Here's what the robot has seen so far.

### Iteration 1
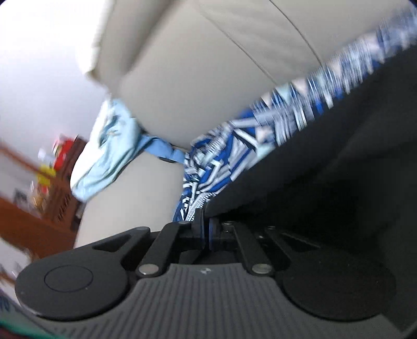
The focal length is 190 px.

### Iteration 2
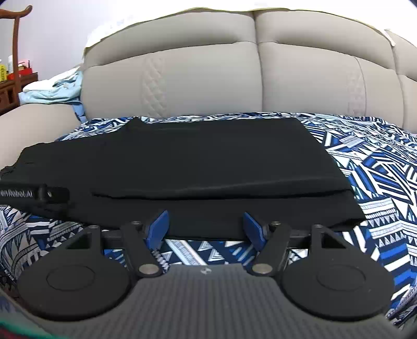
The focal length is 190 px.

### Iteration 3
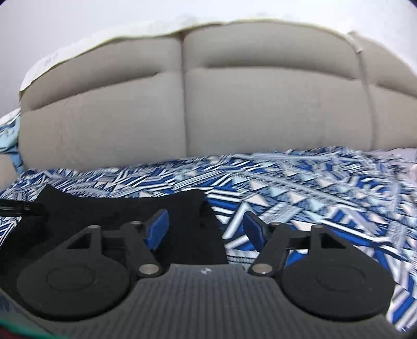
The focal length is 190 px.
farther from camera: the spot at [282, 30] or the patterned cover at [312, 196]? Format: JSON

{"result": "spot at [282, 30]"}

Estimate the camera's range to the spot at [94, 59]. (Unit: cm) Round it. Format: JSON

{"result_cm": 44}

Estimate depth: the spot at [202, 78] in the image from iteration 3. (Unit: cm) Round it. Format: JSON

{"result_cm": 48}

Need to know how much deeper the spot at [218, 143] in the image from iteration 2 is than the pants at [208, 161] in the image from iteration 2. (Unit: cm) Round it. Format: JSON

{"result_cm": 4}

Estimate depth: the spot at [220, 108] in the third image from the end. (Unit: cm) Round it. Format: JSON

{"result_cm": 29}

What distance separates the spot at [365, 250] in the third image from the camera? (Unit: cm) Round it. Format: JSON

{"result_cm": 16}

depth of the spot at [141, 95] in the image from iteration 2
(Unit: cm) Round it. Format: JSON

{"result_cm": 56}

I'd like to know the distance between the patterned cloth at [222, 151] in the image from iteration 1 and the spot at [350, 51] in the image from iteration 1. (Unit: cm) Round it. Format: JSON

{"result_cm": 25}

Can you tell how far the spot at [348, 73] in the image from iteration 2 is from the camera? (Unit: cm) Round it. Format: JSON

{"result_cm": 45}

